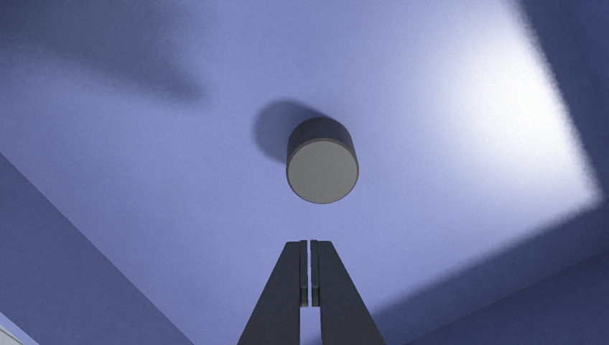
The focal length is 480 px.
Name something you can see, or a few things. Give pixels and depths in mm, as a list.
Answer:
- cylinder [321, 161]: 205 mm
- bin [209, 206]: 247 mm

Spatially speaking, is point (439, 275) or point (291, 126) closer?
point (291, 126)

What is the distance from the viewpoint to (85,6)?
0.204 metres

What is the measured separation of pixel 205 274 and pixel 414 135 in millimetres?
135

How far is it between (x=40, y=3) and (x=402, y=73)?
0.159 metres

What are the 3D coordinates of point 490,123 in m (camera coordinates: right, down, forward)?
(0.088, -0.023, 0.229)

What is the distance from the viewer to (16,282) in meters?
0.204

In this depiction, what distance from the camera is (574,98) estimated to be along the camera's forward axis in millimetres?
224

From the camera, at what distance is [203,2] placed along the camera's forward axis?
204 mm

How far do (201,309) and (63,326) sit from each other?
0.080 m

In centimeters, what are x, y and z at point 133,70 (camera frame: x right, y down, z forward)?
(-7.6, -4.6, 21.7)

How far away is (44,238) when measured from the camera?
9.03 inches

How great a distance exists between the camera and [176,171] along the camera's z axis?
0.238m

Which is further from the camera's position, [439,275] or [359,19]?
[439,275]

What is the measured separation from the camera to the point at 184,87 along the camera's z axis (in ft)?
0.722

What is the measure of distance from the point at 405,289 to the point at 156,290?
0.456 feet

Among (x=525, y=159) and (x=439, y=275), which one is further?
(x=439, y=275)

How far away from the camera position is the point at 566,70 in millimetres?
218
